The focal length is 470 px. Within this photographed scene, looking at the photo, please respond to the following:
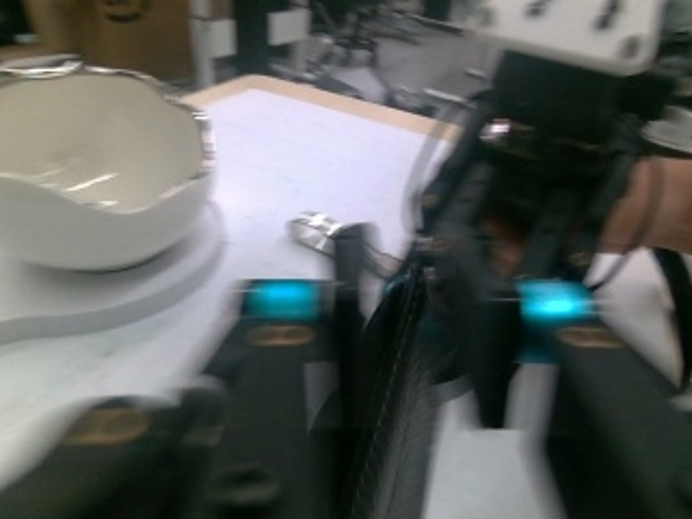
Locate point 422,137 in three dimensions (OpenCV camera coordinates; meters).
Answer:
(0.092, -0.145, 0.555)

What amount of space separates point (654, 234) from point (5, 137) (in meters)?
0.365

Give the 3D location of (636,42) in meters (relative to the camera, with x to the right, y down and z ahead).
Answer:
(0.083, -0.062, 0.129)

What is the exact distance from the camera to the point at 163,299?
28.5 centimetres

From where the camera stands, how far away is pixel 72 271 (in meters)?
0.286

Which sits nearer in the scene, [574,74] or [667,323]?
[574,74]

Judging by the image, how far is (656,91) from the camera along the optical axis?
0.154 m

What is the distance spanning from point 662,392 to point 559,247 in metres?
0.122

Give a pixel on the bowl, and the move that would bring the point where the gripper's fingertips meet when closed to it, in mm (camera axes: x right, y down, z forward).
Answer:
[78,163], offset (-194, -72, 210)

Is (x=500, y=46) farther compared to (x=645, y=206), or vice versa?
(x=645, y=206)

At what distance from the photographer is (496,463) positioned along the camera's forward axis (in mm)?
224

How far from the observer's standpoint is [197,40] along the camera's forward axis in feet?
6.913

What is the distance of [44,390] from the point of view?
0.236 m

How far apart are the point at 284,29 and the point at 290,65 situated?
209mm

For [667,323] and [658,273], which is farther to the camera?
[658,273]

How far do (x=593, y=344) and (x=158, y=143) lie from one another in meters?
0.316

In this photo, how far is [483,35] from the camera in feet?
0.489

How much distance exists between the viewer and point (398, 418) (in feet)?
0.287
